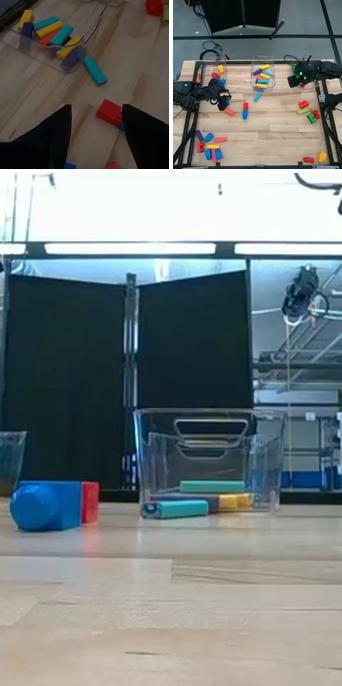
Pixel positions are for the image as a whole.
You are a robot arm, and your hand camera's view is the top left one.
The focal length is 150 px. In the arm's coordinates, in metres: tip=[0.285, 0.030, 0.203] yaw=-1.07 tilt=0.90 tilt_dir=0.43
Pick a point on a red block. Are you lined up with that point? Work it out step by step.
Red block: pixel (109, 111)
Where the gripper would land if lowered vertically: (81, 153)
Gap right in the image ≈ 0.052 m
Gap up in the image ≈ 0.070 m
Image right, in the arm's axes = (cos(yaw), sin(yaw)) = (cos(-1.07), sin(-1.07)) = (0.480, -0.877)
Image up, in the arm's axes = (-sin(yaw), cos(yaw)) = (0.877, 0.480)
Move = gap right × image right + gap up × image up = 0.052 × (0.480, -0.877) + 0.070 × (0.877, 0.480) = (0.086, -0.012) m
Goal = tip + move = (0.285, 0.030) + (0.086, -0.012) = (0.371, 0.018) m
Distance to move = √(0.086² + (-0.012)²) = 0.087 m
Lined up (within 0.02 m)? 0.087 ≥ 0.02, so no
